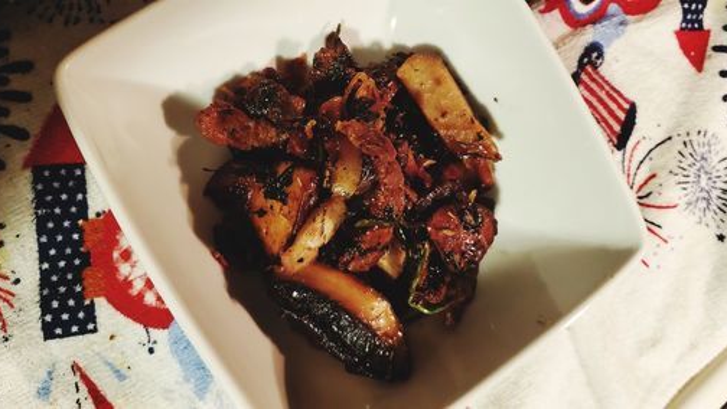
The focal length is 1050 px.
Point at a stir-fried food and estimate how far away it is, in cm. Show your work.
Position in the image: (355, 196)
Edge pixels: (297, 58), (407, 372)
Span in pixels = sqrt((407 - 297)**2 + (372 - 58)**2) = 333 px
Physical span ~ 10.0 cm
Depth = focal length * physical span / span in pixels = 1050 * 10.0 / 333 = 31.5 cm
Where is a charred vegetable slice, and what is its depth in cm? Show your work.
Position in the image: (342, 331)
Edge pixels: (271, 284), (406, 376)
Span in pixels = sqrt((406 - 271)**2 + (376 - 284)**2) = 163 px
Physical span ~ 4.8 cm
Depth = focal length * physical span / span in pixels = 1050 * 4.8 / 163 = 30.9 cm
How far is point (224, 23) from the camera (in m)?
0.308
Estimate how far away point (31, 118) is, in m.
0.336
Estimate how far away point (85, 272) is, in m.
0.334
